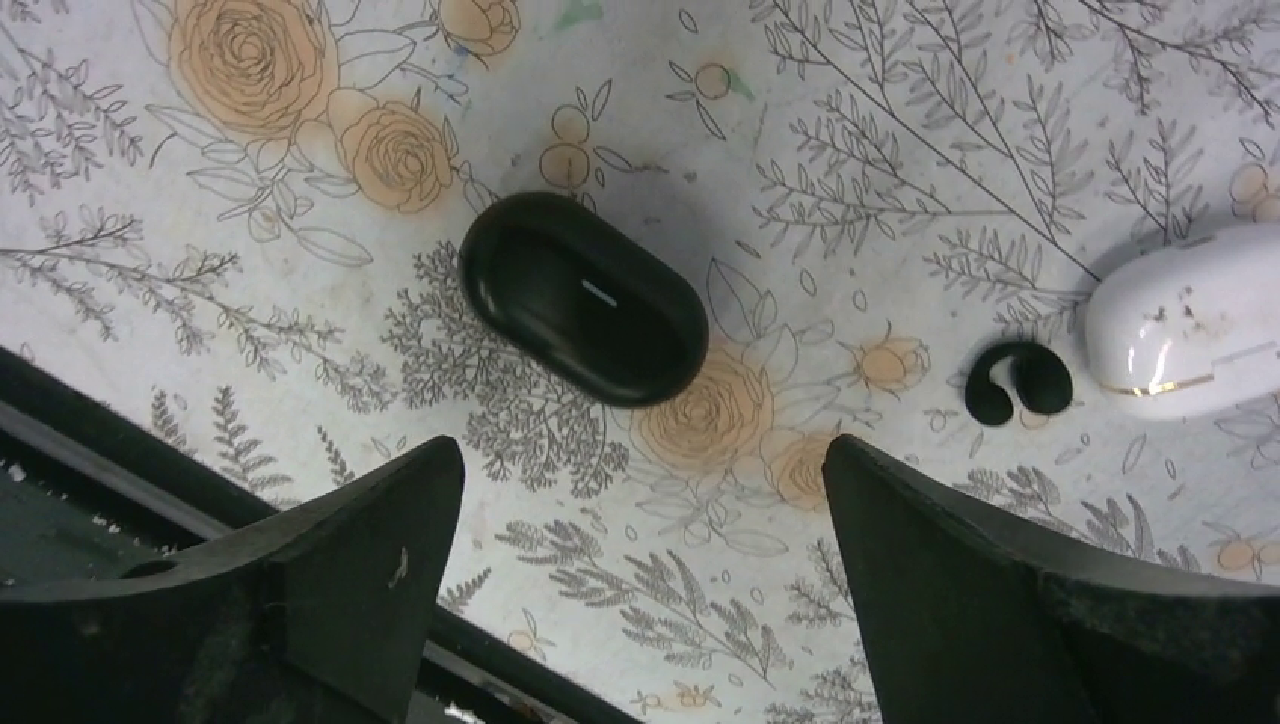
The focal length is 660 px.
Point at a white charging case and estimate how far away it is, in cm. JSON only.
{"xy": [1184, 309], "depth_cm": 15.5}
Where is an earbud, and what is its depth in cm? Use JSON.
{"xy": [1042, 376], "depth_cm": 17.6}
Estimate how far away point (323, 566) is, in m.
0.087
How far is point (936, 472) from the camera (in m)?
0.197
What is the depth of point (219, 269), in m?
0.177
